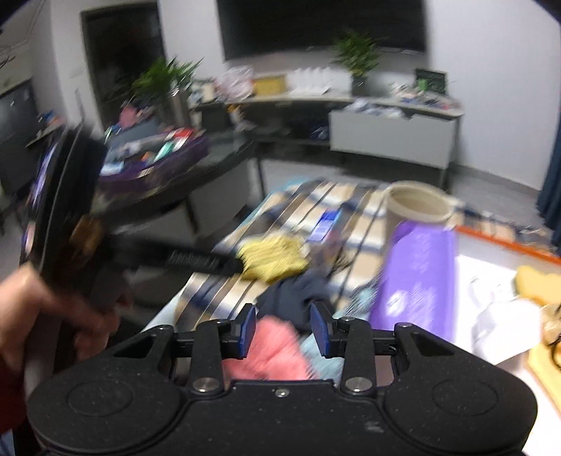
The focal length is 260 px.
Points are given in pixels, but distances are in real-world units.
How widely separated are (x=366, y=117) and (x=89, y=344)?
1.30 metres

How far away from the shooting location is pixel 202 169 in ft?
1.85

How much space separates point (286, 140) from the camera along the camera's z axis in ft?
5.02

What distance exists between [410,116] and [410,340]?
1307 mm

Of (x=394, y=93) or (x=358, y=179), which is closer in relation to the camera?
(x=394, y=93)

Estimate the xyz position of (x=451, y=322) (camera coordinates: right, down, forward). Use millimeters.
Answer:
(128, 58, 161)

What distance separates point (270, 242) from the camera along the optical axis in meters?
0.35

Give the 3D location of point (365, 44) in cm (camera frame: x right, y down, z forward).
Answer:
(44.1, -106.8, 102.9)

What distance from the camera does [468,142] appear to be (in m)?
1.25

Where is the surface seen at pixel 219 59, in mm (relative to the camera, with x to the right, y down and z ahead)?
(-503, -1497, 1664)

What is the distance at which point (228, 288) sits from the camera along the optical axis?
345 mm

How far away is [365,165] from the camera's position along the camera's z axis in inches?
60.65

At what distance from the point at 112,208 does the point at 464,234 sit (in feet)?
2.21

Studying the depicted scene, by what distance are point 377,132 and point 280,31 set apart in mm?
1001

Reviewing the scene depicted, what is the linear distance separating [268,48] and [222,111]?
1.10 meters

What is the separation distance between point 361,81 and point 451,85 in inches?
22.91

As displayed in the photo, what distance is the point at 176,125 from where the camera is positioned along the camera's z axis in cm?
75.6

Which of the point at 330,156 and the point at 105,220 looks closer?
the point at 105,220

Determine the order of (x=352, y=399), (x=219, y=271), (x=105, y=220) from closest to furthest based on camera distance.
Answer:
(x=352, y=399) < (x=219, y=271) < (x=105, y=220)

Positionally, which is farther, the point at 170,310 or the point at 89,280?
the point at 170,310

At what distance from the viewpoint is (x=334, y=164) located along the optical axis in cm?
158.4

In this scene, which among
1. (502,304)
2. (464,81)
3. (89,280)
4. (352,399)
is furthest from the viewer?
(464,81)

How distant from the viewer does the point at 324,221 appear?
0.33 m
